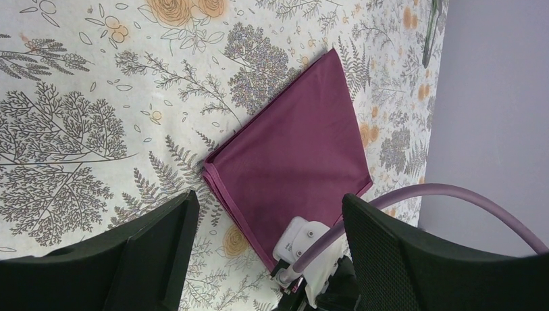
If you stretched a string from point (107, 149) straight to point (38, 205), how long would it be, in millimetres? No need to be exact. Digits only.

55

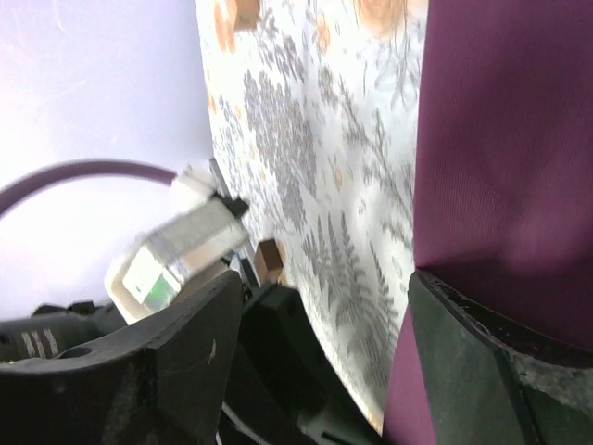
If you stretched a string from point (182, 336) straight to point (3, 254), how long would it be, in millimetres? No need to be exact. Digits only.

702

